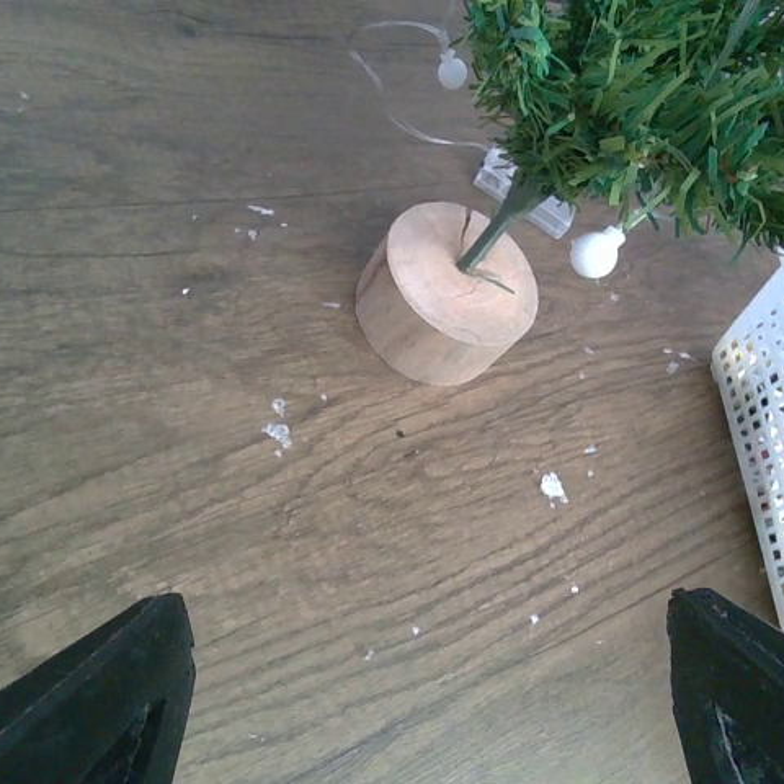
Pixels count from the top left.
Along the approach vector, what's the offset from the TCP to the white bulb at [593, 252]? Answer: 0.141 m
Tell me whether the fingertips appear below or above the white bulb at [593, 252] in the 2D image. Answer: below
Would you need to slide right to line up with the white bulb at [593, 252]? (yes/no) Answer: yes
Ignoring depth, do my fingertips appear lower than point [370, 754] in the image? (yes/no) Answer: no
